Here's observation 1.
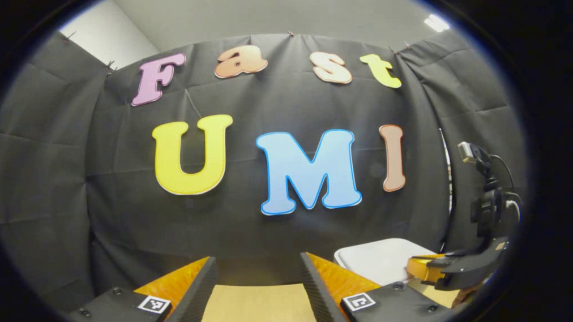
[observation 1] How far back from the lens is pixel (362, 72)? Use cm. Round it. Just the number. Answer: 78
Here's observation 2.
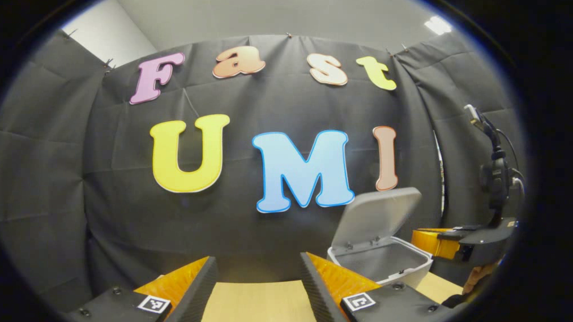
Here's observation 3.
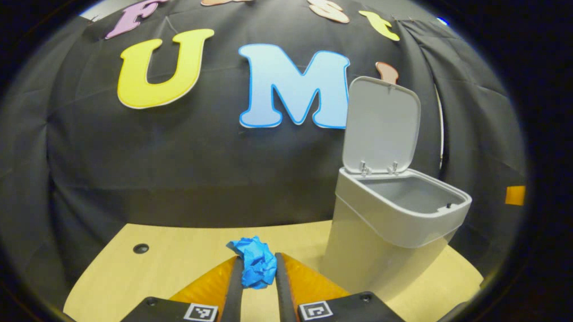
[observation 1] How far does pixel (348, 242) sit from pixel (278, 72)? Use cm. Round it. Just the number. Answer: 84
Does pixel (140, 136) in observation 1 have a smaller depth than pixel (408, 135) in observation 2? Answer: yes
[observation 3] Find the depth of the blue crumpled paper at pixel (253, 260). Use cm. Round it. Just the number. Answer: 11
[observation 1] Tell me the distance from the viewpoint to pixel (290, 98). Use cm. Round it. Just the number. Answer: 70
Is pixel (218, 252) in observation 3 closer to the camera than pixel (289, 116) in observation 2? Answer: yes
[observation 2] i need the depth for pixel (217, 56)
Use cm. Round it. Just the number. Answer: 69
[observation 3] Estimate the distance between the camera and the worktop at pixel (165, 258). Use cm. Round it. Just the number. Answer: 34
